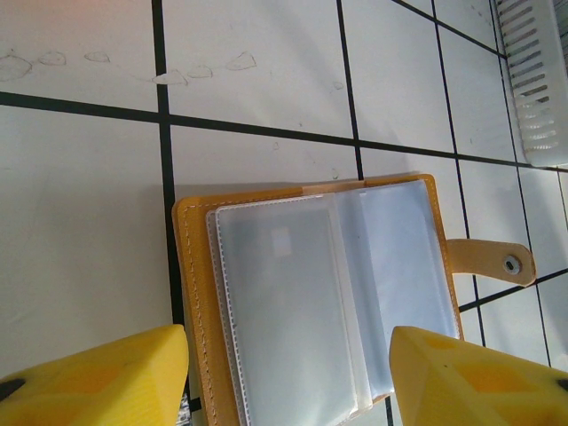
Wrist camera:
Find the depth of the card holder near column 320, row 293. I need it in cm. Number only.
14.4
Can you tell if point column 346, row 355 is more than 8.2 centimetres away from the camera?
Yep
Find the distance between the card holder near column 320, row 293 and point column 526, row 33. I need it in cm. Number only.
30.7
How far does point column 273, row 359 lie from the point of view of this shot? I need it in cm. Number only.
12.7
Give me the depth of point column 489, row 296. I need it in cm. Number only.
24.1
